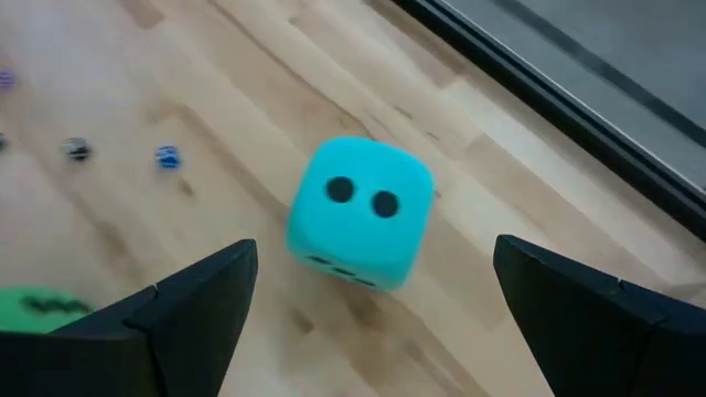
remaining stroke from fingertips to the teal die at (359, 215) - 9.8cm
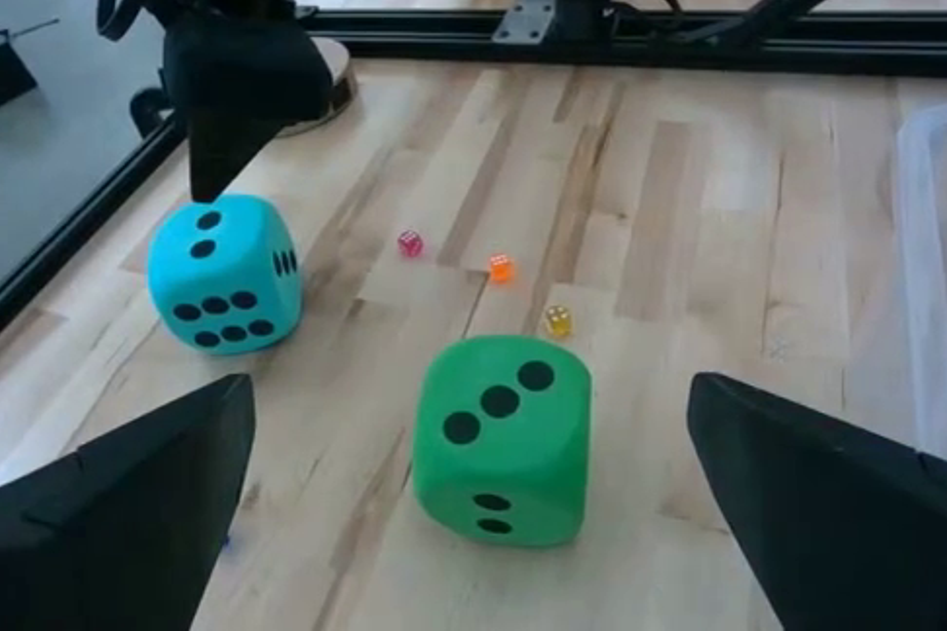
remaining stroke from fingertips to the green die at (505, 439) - 13.8cm
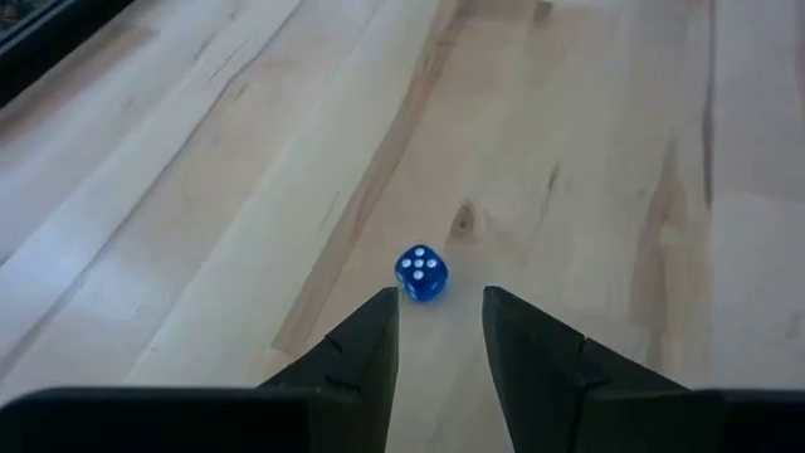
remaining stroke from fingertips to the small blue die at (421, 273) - 2.5cm
